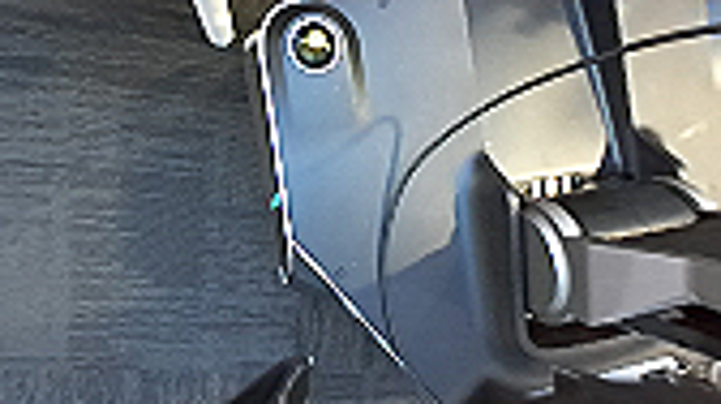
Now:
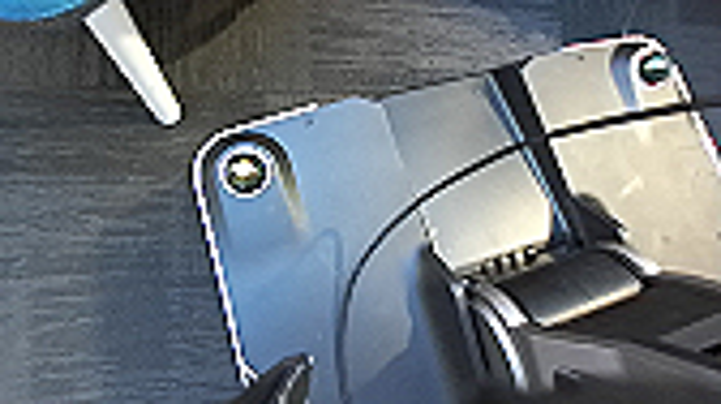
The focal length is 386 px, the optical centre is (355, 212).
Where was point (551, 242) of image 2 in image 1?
[600, 173]
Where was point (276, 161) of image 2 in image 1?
[345, 38]
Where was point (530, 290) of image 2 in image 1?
[585, 207]
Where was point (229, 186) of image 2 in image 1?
[297, 60]
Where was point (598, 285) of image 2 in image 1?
[654, 212]
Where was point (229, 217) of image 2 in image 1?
[292, 92]
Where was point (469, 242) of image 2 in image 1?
[521, 159]
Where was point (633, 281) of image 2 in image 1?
[688, 213]
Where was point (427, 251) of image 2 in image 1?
[482, 159]
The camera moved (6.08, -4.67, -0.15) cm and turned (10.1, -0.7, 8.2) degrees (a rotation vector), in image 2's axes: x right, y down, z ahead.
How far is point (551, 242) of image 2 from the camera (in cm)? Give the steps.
Same point in image 1: (600, 173)
Lens distortion: small
With the camera's turn undone = (600, 173) rotated by (-10.1, 0.7, -8.2) degrees = (601, 206)
Shift in x = 601 - 551 = 50 px
Pixels from centre = 601 - 355 = 246 px
Depth = (focal length * move right - pixels from centre * move ahead) / shift = (386 * 6.08 - 246 * (-0.15)) / 50 = (2346.88 - (-36.9)) / 50 = 2383.78 / 50 = 47.7 cm
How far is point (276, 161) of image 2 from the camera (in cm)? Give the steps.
Same point in image 1: (345, 38)
Lens distortion: small
With the camera's turn undone = (345, 38) rotated by (-10.1, 0.7, -8.2) degrees = (332, 117)
Shift in x = 332 - 276 = 56 px
Pixels from centre = 332 - 355 = -23 px
Depth = (focal length * move right - pixels from centre * move ahead) / shift = (386 * 6.08 - (-23) * (-0.15)) / 56 = (2346.88 - 3.45) / 56 = 2343.43 / 56 = 41.8 cm
